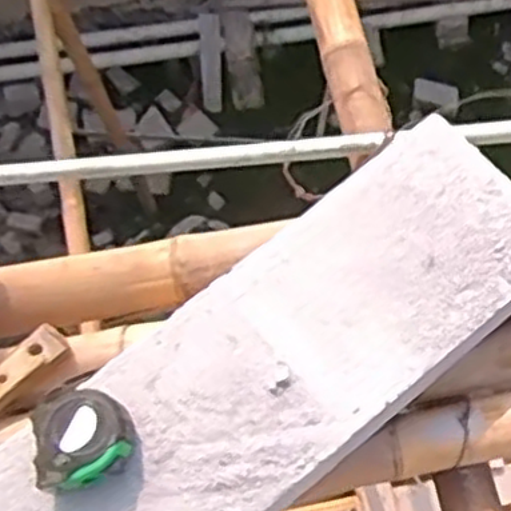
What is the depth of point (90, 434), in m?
0.717
